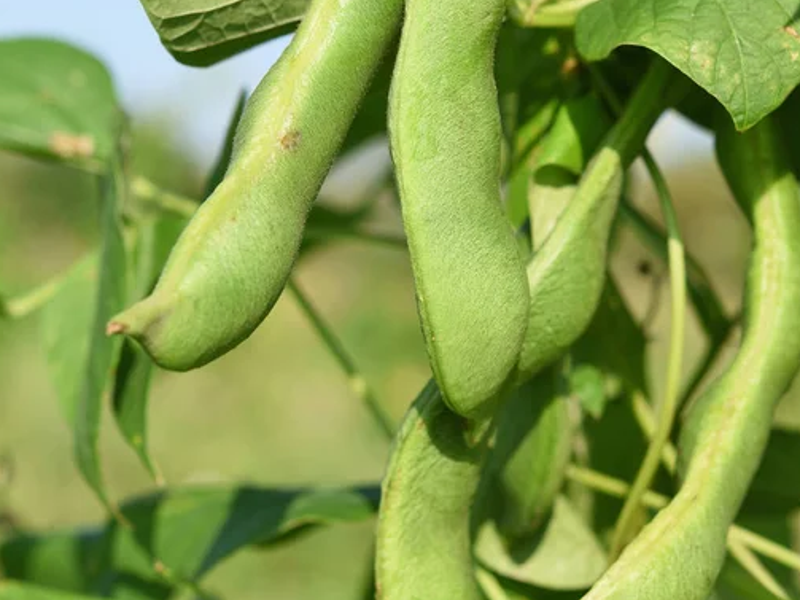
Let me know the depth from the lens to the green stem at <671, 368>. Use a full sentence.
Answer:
The z-distance from the camera to the green stem at <671, 368> is 33.3 cm.
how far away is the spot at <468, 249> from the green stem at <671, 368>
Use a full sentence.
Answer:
The green stem at <671, 368> and the spot at <468, 249> sit about 6.7 cm from each other.
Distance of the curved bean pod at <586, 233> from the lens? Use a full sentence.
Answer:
Looking through the camera, the curved bean pod at <586, 233> is about 31.2 cm away.
